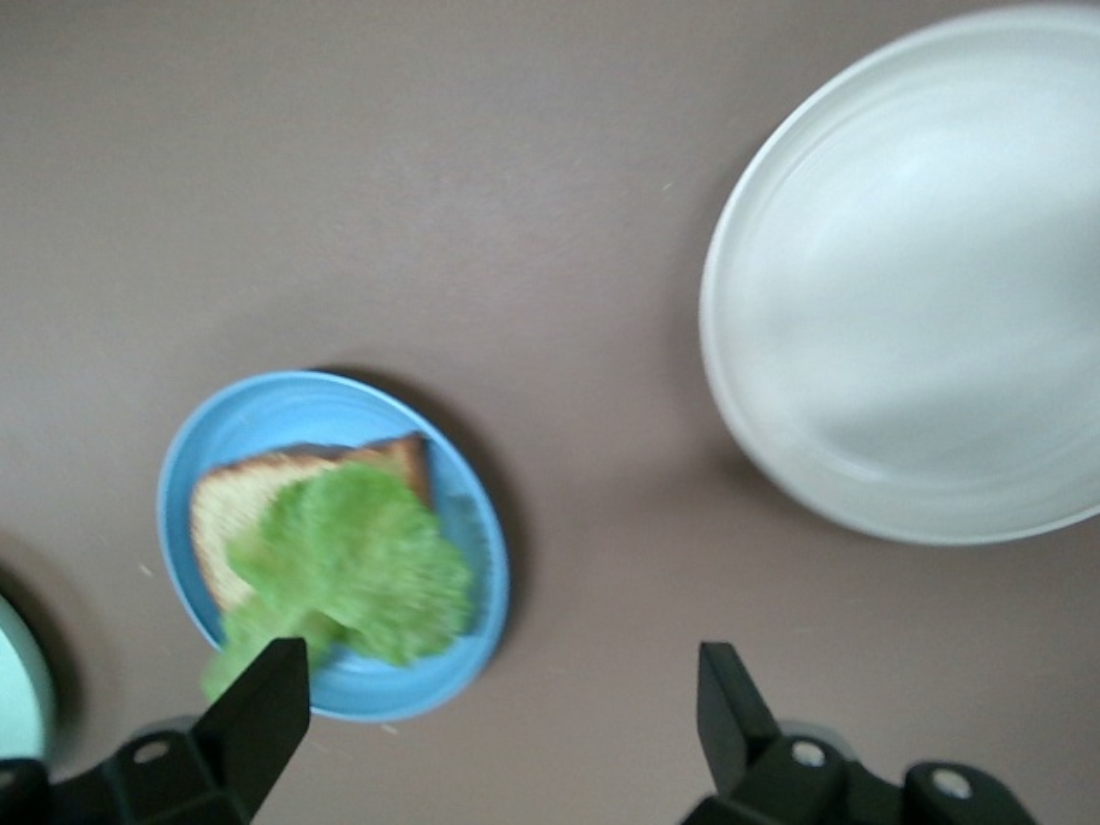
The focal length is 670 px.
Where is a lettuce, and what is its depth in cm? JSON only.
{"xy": [349, 566], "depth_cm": 31.6}
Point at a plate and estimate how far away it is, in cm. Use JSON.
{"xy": [899, 299], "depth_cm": 27.0}
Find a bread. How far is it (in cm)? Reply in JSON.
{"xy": [231, 497], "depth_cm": 34.8}
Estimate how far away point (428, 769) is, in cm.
39.6
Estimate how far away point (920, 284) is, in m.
0.27
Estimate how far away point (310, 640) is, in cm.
32.7
